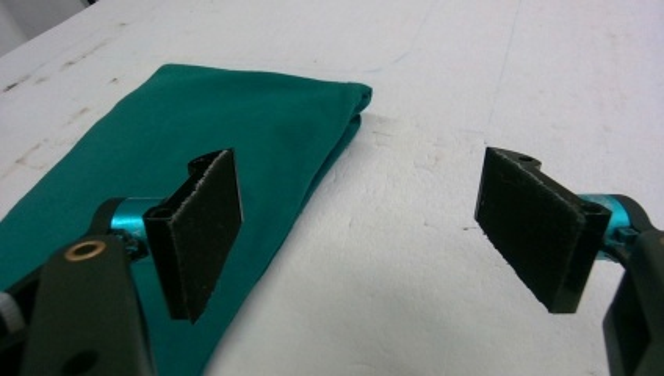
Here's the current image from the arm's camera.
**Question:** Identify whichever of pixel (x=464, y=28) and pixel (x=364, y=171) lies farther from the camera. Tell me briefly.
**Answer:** That would be pixel (x=464, y=28).

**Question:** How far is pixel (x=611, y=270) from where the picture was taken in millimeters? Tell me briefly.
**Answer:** Maybe 137mm.

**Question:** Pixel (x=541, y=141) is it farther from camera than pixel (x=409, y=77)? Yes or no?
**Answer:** No.

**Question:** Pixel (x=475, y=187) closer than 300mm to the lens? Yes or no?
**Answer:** Yes.

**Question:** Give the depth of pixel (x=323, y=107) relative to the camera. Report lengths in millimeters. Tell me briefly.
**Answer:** The depth is 218mm.

